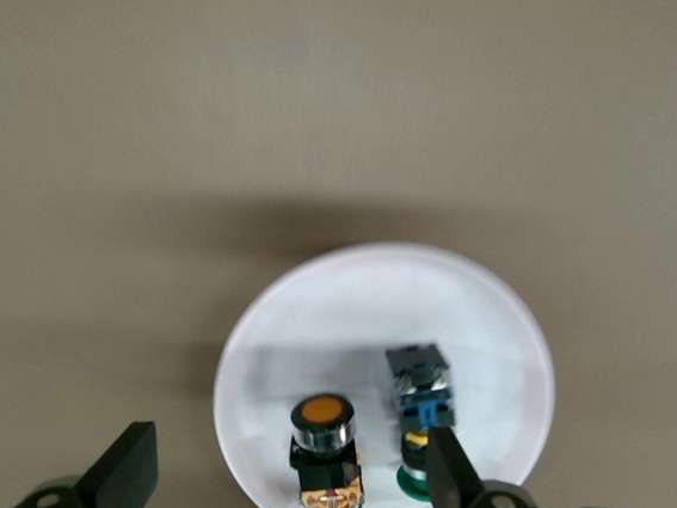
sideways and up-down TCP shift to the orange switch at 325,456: 0.4 inches right and 1.8 inches down
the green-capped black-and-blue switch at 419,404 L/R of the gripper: right
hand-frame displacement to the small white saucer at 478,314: 3.9 inches right, 0.8 inches up and 4.1 inches forward
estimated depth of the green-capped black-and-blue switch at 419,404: 9.5 inches
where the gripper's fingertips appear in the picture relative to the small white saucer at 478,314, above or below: below
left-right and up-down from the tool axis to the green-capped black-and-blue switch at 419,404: 2.4 inches right and 0.8 inches down
